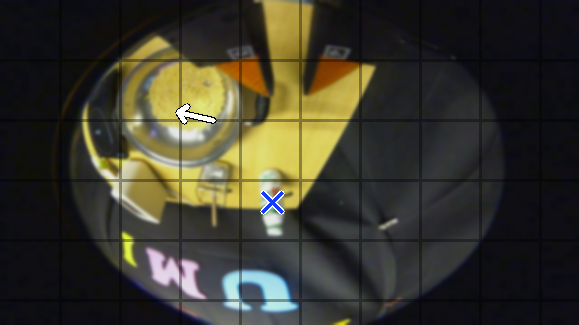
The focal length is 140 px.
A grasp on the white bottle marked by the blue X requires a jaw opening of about 0.05 metres.
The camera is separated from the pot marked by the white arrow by 0.22 metres.
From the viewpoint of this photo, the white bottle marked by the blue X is 0.32 metres away.
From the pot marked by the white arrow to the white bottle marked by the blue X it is 0.31 metres.
